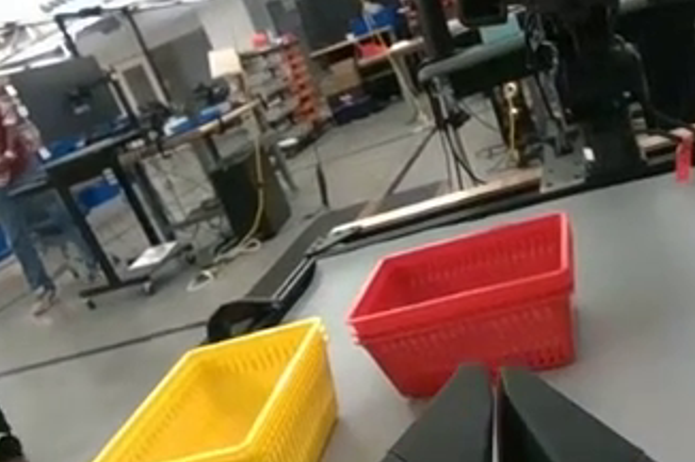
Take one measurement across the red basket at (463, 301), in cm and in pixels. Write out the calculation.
Physical span ≈ 15.7 cm
Opposite edges: (357, 337), (573, 286)
Span in pixels = √((573 - 357)² + (337 - 286)²) = 222 px
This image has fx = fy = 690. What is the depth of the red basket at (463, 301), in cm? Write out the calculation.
Distance from the camera = focal length × physical span / span in pixels = 690 × 15.7 / 222 = 48.8 cm
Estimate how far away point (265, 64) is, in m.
4.542
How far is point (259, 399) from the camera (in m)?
0.556
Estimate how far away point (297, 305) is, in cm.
78.9
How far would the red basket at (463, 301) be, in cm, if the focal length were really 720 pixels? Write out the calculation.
Distance from the camera = focal length × physical span / span in pixels = 720 × 15.7 / 222 = 50.9 cm
